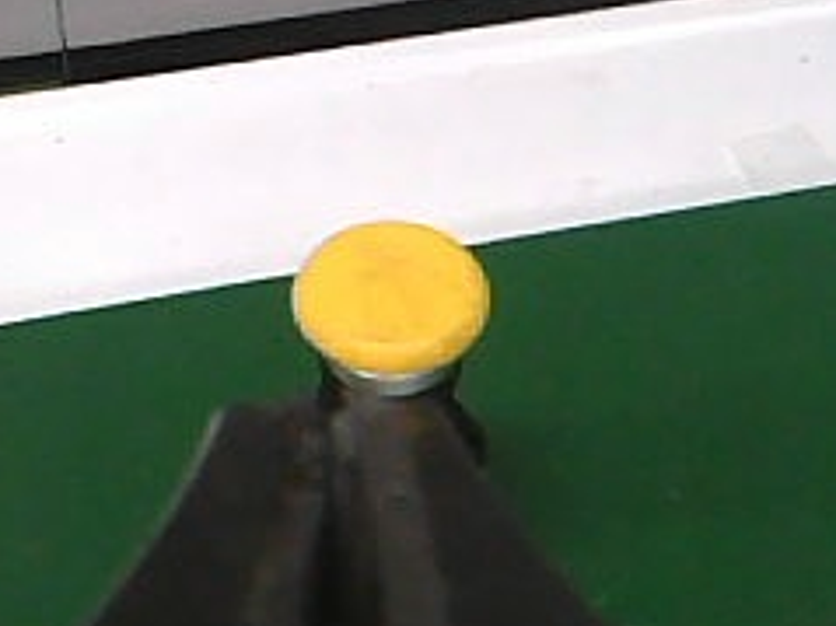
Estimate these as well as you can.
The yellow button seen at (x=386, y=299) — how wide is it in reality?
3.5 cm

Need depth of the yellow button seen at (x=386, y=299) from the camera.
31.1 cm

